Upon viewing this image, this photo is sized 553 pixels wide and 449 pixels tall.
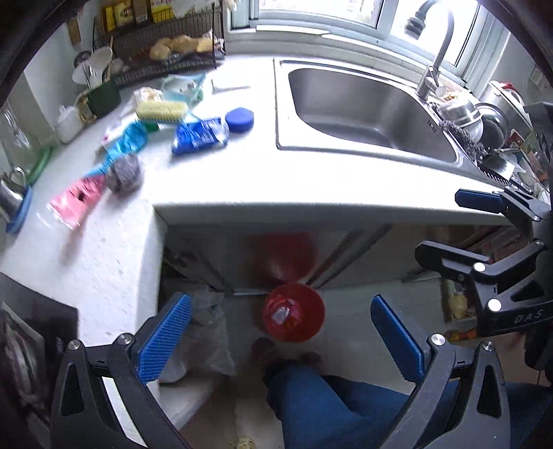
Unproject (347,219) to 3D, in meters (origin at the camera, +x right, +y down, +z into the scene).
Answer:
(0.082, -0.015, 0.247)

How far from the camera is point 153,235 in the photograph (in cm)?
21.5

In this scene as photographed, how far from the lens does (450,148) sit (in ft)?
1.115

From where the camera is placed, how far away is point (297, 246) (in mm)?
354

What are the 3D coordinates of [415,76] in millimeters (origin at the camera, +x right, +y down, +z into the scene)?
(482, -548, 479)

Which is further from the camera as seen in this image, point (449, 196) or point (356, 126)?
point (356, 126)

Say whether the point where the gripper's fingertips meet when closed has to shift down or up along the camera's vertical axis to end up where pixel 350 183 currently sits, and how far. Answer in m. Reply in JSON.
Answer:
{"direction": "up", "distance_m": 0.092}

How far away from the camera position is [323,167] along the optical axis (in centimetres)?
24.8

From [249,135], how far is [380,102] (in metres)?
0.509

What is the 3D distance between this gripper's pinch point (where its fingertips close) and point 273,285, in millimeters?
635

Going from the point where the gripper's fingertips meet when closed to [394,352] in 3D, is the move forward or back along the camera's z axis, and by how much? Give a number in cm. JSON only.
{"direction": "back", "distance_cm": 5.4}

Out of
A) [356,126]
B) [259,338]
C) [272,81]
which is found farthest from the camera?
[259,338]

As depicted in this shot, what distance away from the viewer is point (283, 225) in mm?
260

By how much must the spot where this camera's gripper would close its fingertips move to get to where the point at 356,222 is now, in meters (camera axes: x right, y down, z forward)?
(0.097, -0.046, 0.124)

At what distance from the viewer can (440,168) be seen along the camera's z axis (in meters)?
0.274

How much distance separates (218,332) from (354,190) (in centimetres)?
71.0

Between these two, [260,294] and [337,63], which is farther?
[260,294]

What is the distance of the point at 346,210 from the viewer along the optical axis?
234 mm

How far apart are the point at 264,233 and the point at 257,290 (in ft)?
2.002

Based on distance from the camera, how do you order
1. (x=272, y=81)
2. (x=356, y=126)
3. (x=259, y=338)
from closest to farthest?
(x=272, y=81) → (x=356, y=126) → (x=259, y=338)

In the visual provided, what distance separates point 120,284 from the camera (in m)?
0.171

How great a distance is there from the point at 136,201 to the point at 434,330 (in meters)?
1.371

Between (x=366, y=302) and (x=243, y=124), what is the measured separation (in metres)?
0.962

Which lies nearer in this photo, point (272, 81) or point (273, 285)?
point (272, 81)

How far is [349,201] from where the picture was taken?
227mm

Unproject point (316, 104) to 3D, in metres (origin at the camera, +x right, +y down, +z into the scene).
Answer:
(0.108, -0.375, 0.536)

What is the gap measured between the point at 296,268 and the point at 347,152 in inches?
13.27
